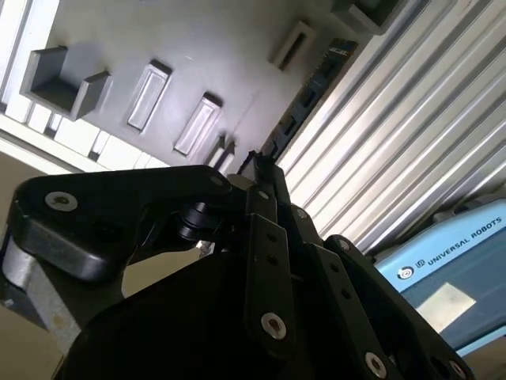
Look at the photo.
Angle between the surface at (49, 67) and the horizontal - 87°
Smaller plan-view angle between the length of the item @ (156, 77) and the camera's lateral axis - 57°
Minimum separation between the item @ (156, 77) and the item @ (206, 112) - 2.7cm
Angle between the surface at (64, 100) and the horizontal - 85°
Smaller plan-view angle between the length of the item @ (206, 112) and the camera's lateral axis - 57°
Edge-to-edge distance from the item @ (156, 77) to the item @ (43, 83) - 2.1cm
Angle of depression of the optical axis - 60°
